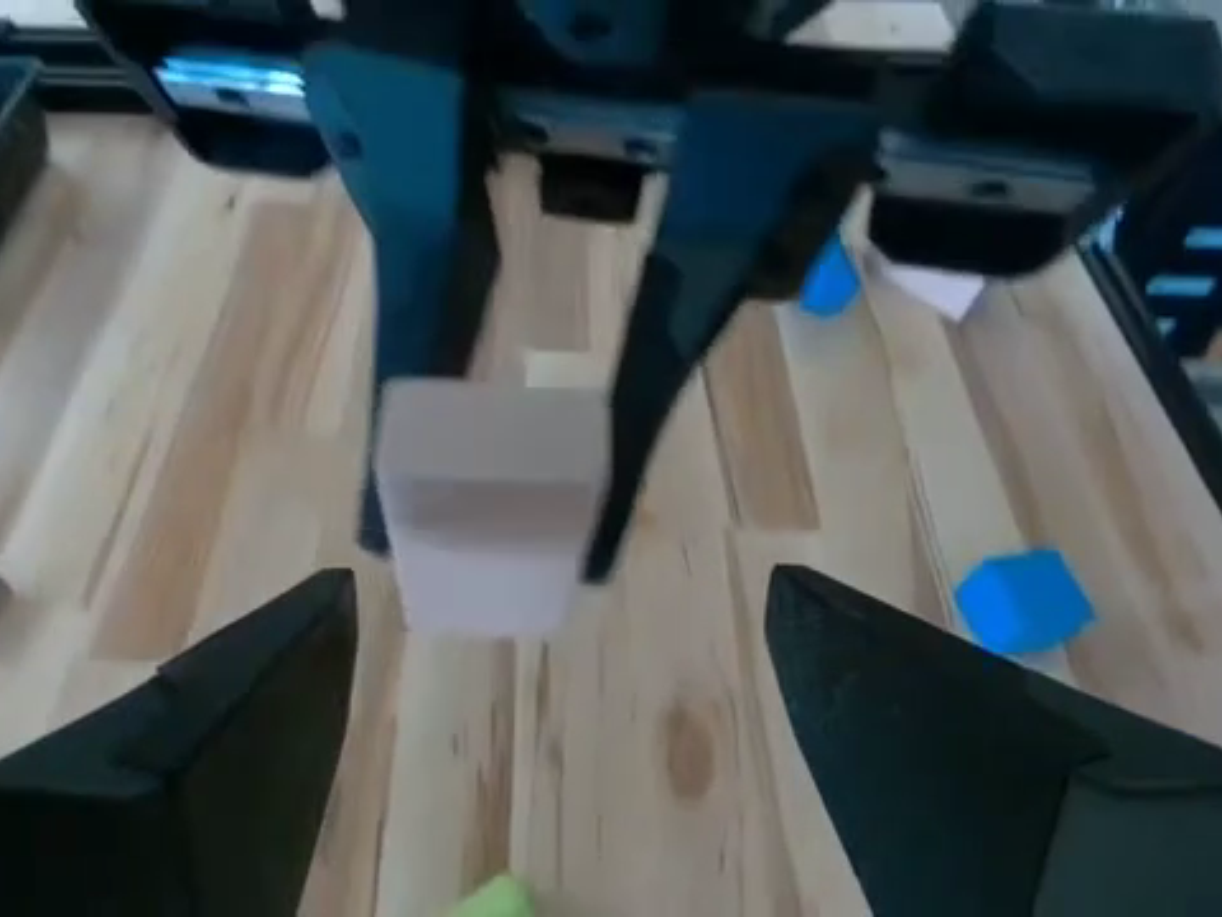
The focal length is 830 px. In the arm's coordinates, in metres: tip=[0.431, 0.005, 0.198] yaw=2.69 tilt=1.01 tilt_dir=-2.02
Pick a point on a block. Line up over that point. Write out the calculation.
Block: pixel (490, 505)
Going straight down, the gripper lands at: (534, 906)
Offset right in the picture ≈ -0.011 m
Offset up in the picture ≈ 0.014 m
Picture right, in the arm's axes = (cos(yaw), sin(yaw)) = (cos(2.69), sin(2.69)) = (-0.900, 0.436)
Picture up, in the arm's axes = (-sin(yaw), cos(yaw)) = (-0.436, -0.900)
Move = offset right * picture right + offset up * picture up = -0.011 * (-0.900, 0.436) + 0.014 * (-0.436, -0.900) = (0.004, -0.017) m
Target = tip + move = (0.431, 0.005) + (0.004, -0.017) = (0.435, -0.012) m
Length of the move = sqrt(0.004^2 + (-0.017)^2) = 0.017 m
Lined up before the move (within 0.02 m)? 0.017 < 0.02, so yes
